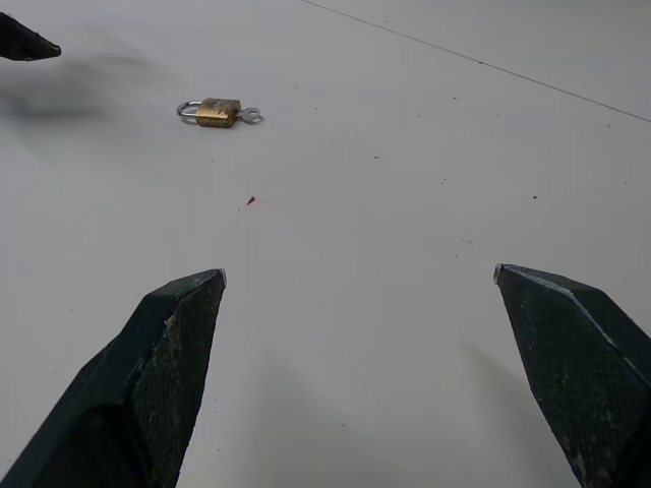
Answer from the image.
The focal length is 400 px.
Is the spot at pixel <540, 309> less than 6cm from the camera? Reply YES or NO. NO
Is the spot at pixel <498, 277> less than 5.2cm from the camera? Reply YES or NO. NO
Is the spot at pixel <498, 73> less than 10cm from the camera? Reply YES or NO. NO
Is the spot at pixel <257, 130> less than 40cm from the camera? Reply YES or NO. YES
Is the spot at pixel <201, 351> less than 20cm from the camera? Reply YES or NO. YES
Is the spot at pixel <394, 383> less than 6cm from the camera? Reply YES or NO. NO
